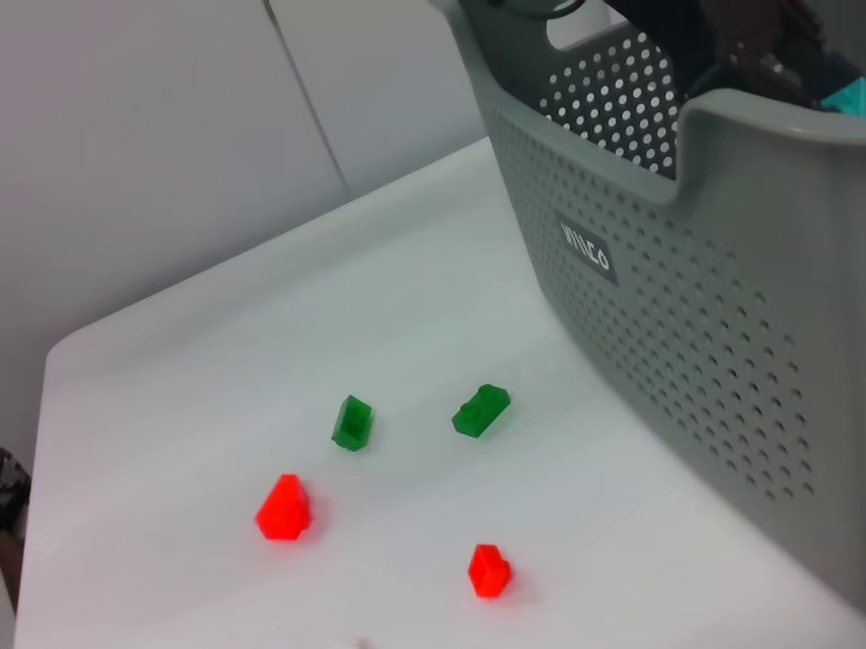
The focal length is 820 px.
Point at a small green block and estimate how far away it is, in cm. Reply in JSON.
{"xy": [485, 406], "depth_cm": 44.7}
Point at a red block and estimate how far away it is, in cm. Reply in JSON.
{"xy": [284, 514], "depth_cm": 42.4}
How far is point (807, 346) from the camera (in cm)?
23.0
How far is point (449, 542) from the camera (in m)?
0.389
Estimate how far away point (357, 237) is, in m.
0.715
